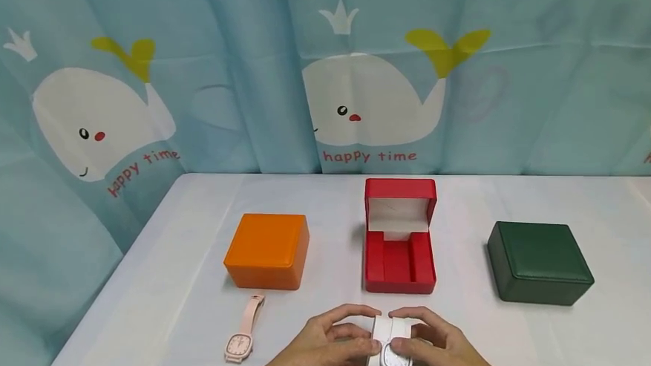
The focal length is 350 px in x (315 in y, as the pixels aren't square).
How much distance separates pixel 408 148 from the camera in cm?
65.3

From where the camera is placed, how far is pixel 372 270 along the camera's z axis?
0.517 metres

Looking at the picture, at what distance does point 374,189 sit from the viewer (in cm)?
49.5

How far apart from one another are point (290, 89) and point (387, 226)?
29.3cm

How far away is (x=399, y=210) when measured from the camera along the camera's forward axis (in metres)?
0.563

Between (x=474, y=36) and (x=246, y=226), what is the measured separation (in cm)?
45.3

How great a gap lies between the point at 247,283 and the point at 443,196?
1.294ft

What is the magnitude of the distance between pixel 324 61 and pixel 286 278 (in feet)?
1.181

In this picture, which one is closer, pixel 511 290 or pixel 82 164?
pixel 511 290

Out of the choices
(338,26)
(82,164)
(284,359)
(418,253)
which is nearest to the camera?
(284,359)

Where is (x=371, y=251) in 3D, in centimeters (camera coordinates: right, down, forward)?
(7.2, 11.8, 54.0)

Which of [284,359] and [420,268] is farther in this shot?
[420,268]

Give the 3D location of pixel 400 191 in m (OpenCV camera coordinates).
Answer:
(0.105, 0.013, 0.491)

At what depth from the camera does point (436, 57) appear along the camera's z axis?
503 millimetres

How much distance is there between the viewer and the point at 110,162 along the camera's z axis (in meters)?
0.670

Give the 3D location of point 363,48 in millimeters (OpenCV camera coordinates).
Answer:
(54, -215, 494)

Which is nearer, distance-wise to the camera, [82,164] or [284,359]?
[284,359]

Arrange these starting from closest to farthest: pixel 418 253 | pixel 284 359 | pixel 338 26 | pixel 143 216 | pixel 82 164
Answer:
pixel 284 359, pixel 338 26, pixel 418 253, pixel 82 164, pixel 143 216

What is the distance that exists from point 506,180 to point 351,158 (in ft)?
1.025

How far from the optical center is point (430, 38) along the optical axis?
479mm

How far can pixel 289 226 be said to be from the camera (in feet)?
1.796

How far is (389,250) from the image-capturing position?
0.568 meters

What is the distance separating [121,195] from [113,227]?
0.229 ft
